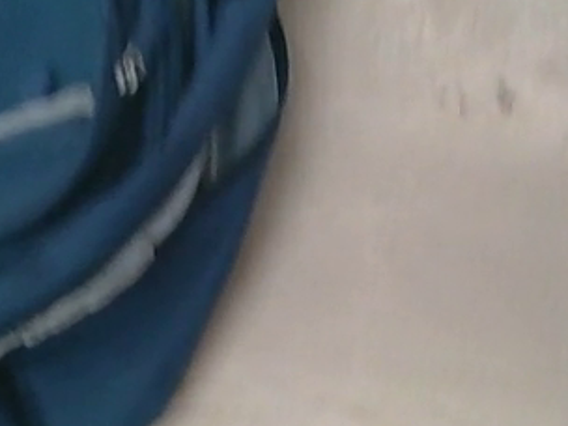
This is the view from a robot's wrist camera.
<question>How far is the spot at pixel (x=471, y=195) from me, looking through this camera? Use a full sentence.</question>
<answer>From the viewpoint of this photo, the spot at pixel (x=471, y=195) is 11.4 inches away.</answer>
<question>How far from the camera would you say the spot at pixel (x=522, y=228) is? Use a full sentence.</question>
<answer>Judging by eye, the spot at pixel (x=522, y=228) is 10.9 inches from the camera.</answer>
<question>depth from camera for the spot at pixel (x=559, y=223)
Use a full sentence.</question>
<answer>The spot at pixel (x=559, y=223) is at a depth of 10.8 inches.</answer>
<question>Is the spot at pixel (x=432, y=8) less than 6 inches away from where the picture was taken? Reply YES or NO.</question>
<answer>NO.</answer>
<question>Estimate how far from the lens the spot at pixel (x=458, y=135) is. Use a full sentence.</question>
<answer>From the lens, the spot at pixel (x=458, y=135) is about 11.9 inches away.</answer>
